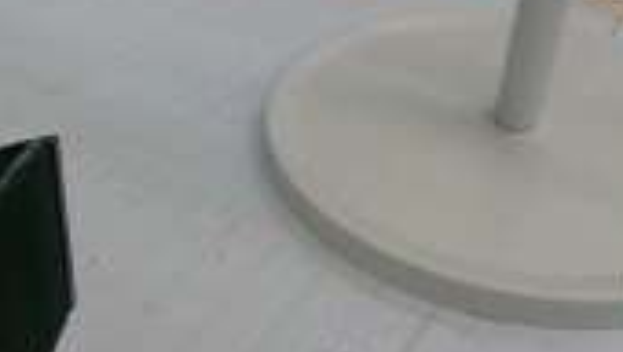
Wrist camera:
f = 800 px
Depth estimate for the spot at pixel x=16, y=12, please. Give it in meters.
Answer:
Approx. 0.419 meters.
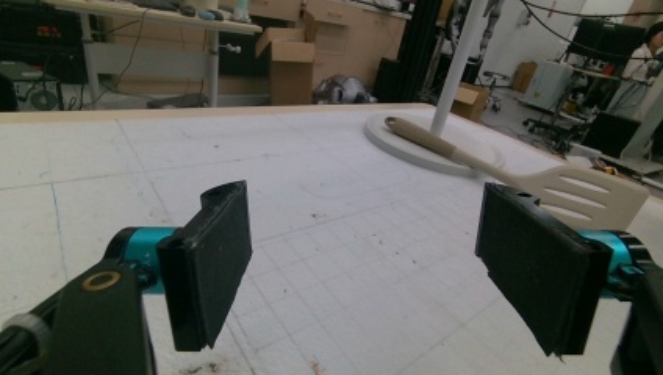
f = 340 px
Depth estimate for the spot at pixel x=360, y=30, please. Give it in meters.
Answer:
Approx. 2.747 meters.
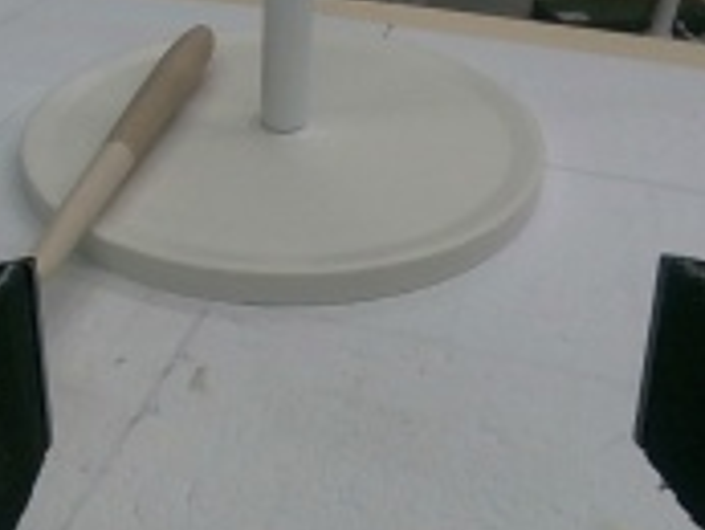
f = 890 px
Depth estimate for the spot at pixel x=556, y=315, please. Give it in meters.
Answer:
Approx. 0.277 meters.
